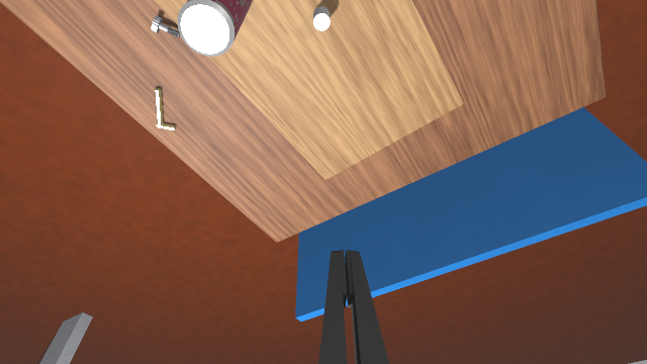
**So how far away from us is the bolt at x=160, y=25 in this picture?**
17.5 inches

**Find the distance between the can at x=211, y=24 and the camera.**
12.9 inches

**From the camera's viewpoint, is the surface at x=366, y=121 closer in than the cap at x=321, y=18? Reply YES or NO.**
NO

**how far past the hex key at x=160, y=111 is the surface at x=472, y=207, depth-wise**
4.9 inches

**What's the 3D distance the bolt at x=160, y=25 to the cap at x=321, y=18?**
8.1 inches

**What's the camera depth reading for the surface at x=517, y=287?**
95.4 inches

